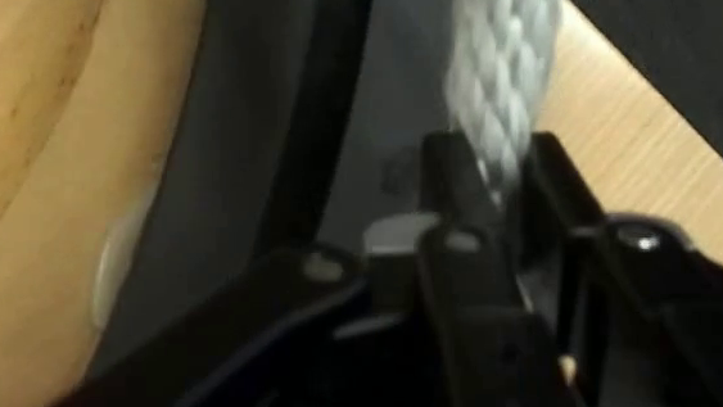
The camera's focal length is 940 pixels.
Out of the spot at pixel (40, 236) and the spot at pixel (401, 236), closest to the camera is the spot at pixel (401, 236).
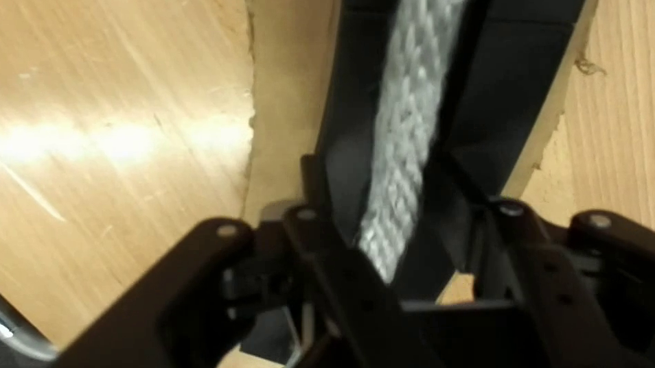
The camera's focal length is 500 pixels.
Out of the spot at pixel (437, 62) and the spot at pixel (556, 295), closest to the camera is the spot at pixel (556, 295).
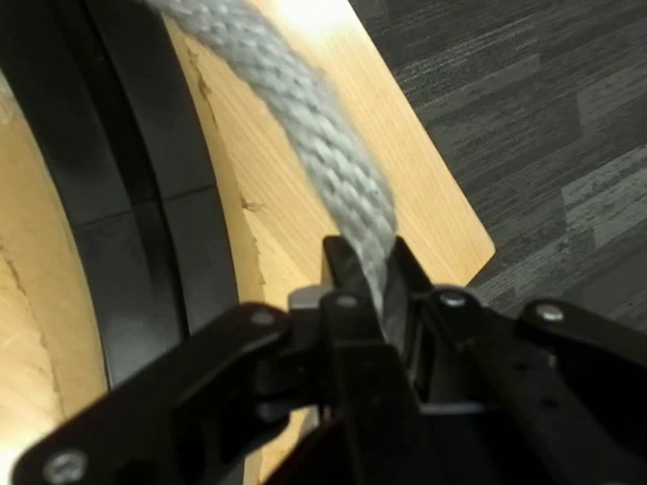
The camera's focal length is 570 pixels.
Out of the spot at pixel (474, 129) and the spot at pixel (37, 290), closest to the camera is the spot at pixel (37, 290).
